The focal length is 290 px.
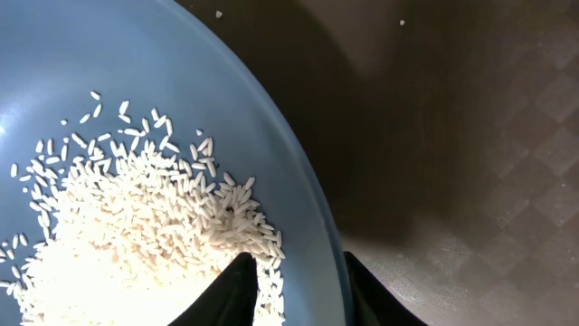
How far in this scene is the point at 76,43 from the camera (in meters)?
0.116

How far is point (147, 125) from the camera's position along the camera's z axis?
0.119 meters

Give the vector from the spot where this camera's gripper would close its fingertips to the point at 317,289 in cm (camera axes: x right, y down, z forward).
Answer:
(1.0, 1.0, 0.7)

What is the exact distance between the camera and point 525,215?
0.101 m

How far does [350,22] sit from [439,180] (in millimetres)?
65

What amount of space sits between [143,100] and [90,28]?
0.032 meters

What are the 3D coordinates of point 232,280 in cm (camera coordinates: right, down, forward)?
(-1.5, 2.9, 7.4)

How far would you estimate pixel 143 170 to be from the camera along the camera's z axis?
0.120 metres

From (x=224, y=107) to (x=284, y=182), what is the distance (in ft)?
0.114

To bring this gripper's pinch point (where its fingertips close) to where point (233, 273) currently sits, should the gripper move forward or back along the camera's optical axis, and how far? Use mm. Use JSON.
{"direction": "back", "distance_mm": 18}

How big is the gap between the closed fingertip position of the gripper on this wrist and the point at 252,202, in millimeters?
28

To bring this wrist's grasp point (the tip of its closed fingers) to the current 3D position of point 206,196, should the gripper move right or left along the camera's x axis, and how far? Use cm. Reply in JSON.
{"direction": "left", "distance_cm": 3.2}

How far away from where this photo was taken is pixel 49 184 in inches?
5.12

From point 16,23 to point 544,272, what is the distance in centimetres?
21.9

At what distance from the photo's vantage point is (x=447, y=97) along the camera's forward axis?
0.335 feet

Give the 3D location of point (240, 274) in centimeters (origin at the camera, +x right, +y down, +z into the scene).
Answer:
(-1.3, 2.9, 7.7)

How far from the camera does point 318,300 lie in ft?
0.338

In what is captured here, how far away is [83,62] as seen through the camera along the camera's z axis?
11.9 cm

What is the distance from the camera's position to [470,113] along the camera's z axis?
0.333 feet

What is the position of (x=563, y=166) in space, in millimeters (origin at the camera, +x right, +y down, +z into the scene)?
(91, 1, 98)

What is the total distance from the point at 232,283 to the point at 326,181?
54mm

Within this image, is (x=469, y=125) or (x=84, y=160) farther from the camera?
(x=84, y=160)

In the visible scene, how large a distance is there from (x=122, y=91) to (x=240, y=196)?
6.6 cm
